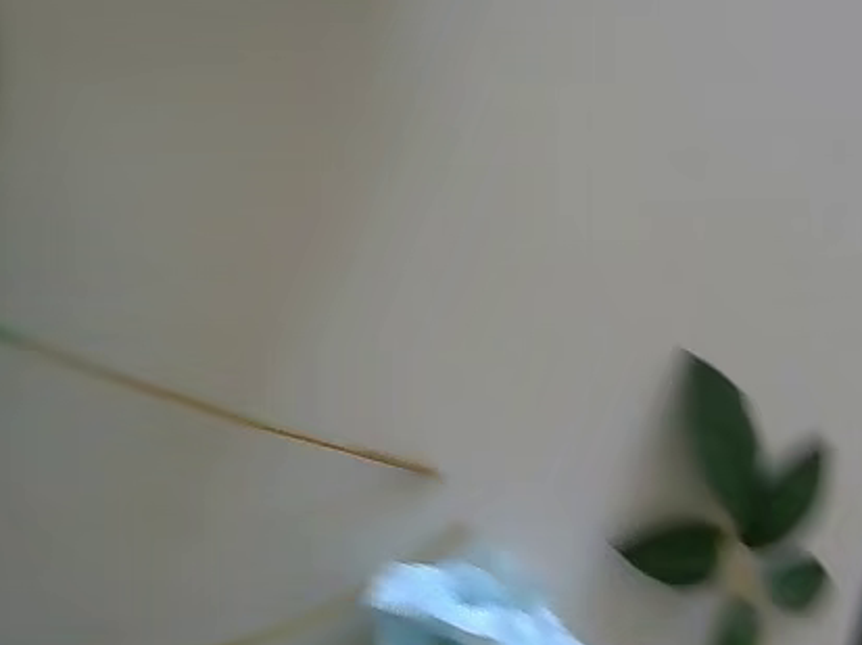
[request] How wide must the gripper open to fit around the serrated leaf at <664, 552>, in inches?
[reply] 1.1 inches.
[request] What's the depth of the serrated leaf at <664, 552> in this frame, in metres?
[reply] 0.354 metres.
